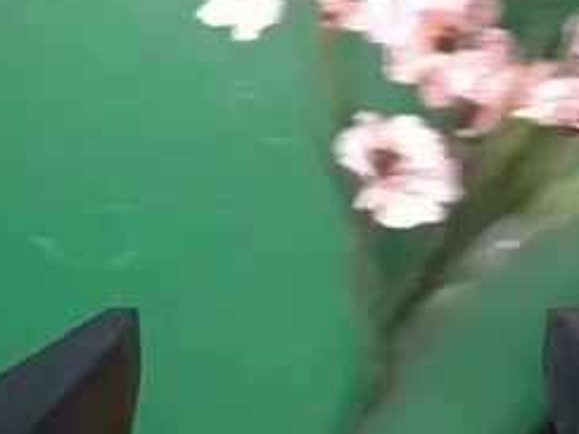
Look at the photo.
camera to the surface at (29,340) distance pls
[A] 67.1 cm [B] 33.4 cm
[B]
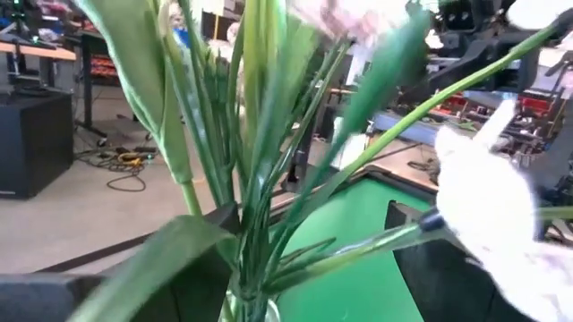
camera to the surface at (64,64) distance pls
[A] 107.3 cm [B] 152.9 cm [C] 217.8 cm
[C]
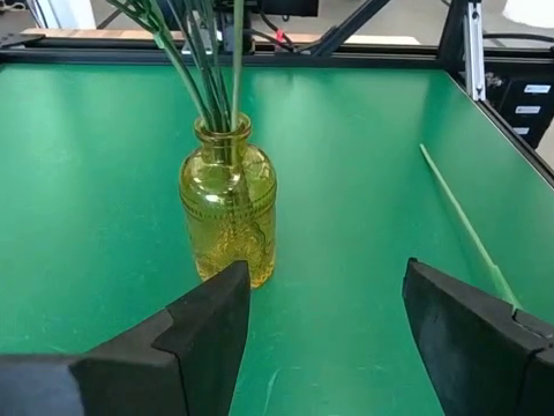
camera to the surface at (322,274) distance pls
[A] 29.7 cm [B] 15.7 cm [C] 106.4 cm [D] 56.2 cm
[A]
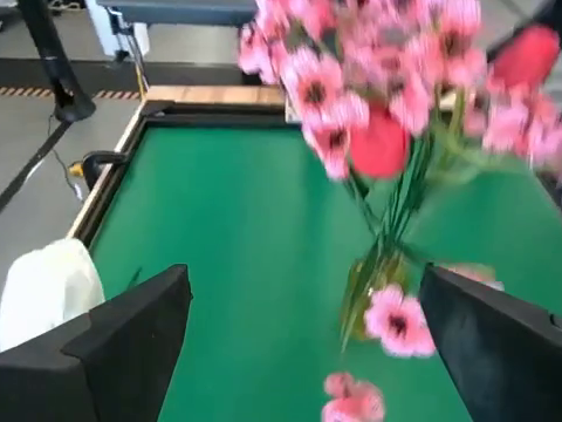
camera to the surface at (323,332) distance pls
[A] 31.2 cm [B] 45.2 cm [C] 21.5 cm [D] 14.8 cm
[B]
